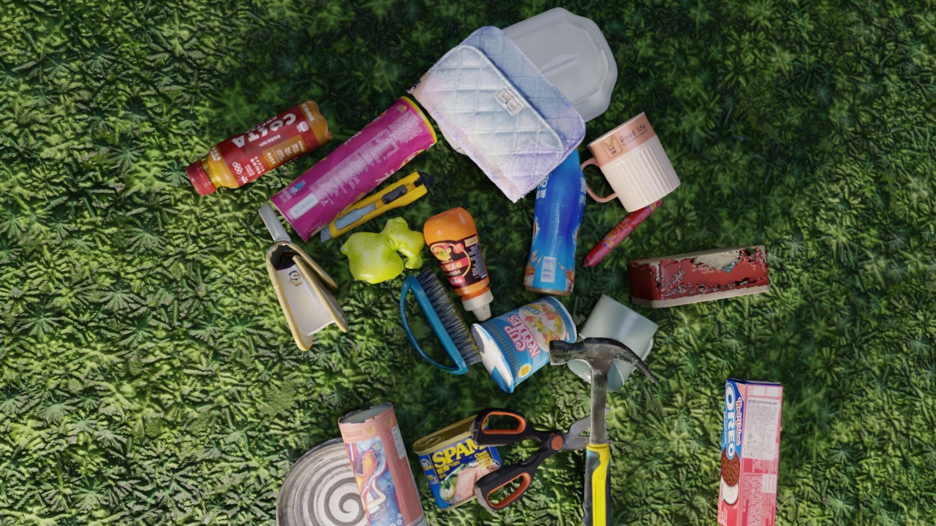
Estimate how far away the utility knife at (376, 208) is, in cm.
86.4
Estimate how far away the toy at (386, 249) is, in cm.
85.6
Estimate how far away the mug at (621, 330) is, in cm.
87.7
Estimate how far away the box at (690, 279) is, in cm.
89.2
